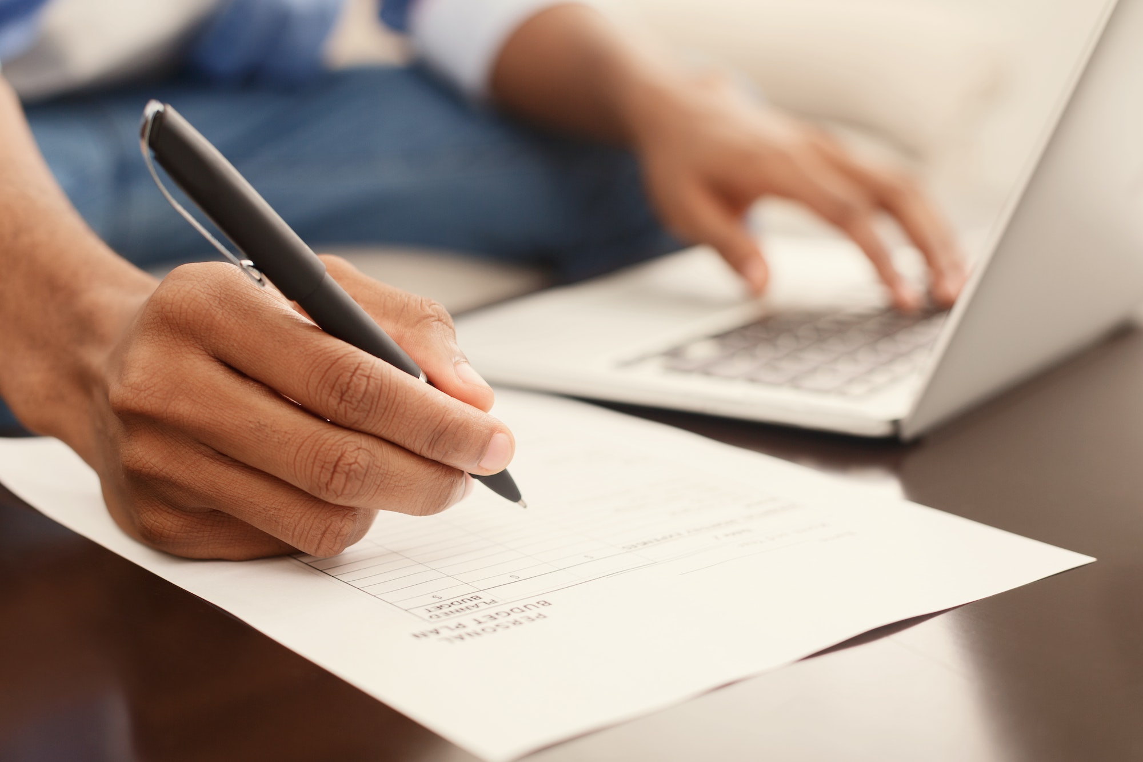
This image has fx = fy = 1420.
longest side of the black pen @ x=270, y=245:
14.6 cm.
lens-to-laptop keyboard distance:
60.9 cm.
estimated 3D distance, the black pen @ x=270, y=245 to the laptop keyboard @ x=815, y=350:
29.7 cm.
